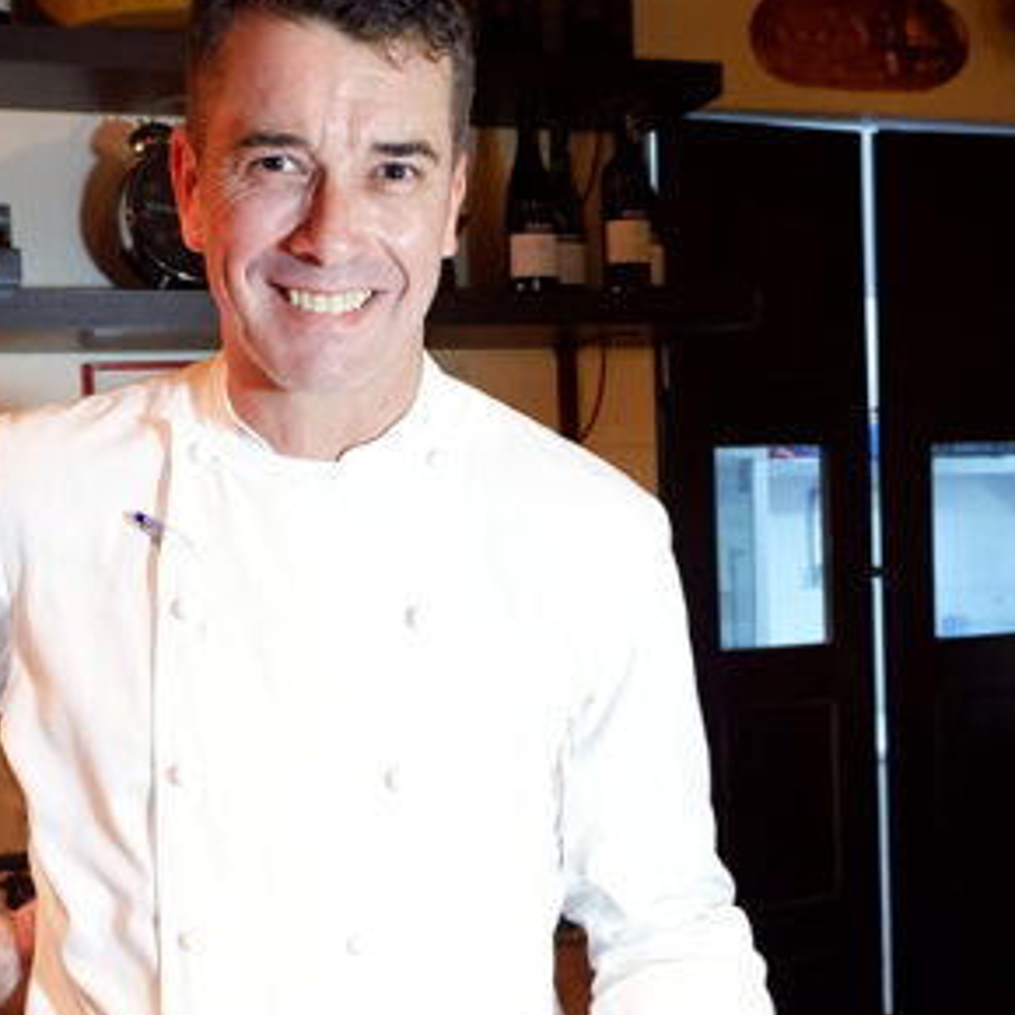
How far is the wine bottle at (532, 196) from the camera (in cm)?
323.0
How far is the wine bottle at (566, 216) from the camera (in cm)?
330.3
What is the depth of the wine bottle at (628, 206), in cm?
318.8
